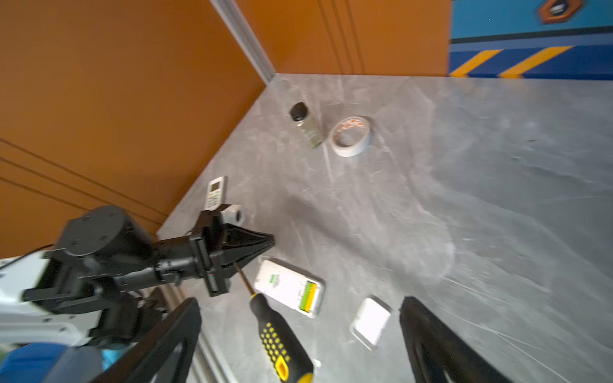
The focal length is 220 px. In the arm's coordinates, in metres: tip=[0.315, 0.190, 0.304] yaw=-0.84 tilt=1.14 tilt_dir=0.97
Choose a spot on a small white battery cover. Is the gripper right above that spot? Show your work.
Small white battery cover: pixel (371, 320)
Where the gripper would land: (393, 334)
Offset right in the picture ~ -0.026 m
Offset up in the picture ~ 0.018 m
Picture right, in the arm's axes = (cos(yaw), sin(yaw)) = (cos(-0.84), sin(-0.84)) = (0.667, -0.745)
Picture up, in the arm's axes = (-sin(yaw), cos(yaw)) = (0.745, 0.667)
Move = offset right * picture right + offset up * picture up = -0.026 * (0.667, -0.745) + 0.018 * (0.745, 0.667) = (-0.004, 0.031) m
Target = tip + move = (0.315, 0.190) + (-0.004, 0.031) = (0.311, 0.221) m
Length of the move = sqrt((-0.004)**2 + 0.031**2) = 0.031 m
Lined up (within 0.02 m)? 0.031 >= 0.02, so no
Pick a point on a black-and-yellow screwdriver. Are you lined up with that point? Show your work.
Black-and-yellow screwdriver: pixel (282, 341)
Where the gripper would land: (393, 334)
Offset right in the picture ~ -0.070 m
Offset up in the picture ~ -0.009 m
Picture right, in the arm's axes = (cos(yaw), sin(yaw)) = (cos(-0.84), sin(-0.84)) = (0.667, -0.745)
Picture up, in the arm's axes = (-sin(yaw), cos(yaw)) = (0.745, 0.667)
Move = offset right * picture right + offset up * picture up = -0.070 * (0.667, -0.745) + (-0.009) * (0.745, 0.667) = (-0.053, 0.046) m
Target = tip + move = (0.315, 0.190) + (-0.053, 0.046) = (0.262, 0.236) m
Length of the move = sqrt((-0.053)**2 + 0.046**2) = 0.070 m
Lined up (within 0.02 m)? 0.070 >= 0.02, so no
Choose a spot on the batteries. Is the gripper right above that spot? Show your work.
Batteries: pixel (310, 295)
Where the gripper would land: (393, 334)
Offset right in the picture ~ -0.121 m
Offset up in the picture ~ 0.056 m
Picture right, in the arm's axes = (cos(yaw), sin(yaw)) = (cos(-0.84), sin(-0.84)) = (0.667, -0.745)
Picture up, in the arm's axes = (-sin(yaw), cos(yaw)) = (0.745, 0.667)
Move = offset right * picture right + offset up * picture up = -0.121 * (0.667, -0.745) + 0.056 * (0.745, 0.667) = (-0.039, 0.127) m
Target = tip + move = (0.315, 0.190) + (-0.039, 0.127) = (0.276, 0.317) m
Length of the move = sqrt((-0.039)**2 + 0.127**2) = 0.133 m
Lined up (within 0.02 m)? 0.133 >= 0.02, so no
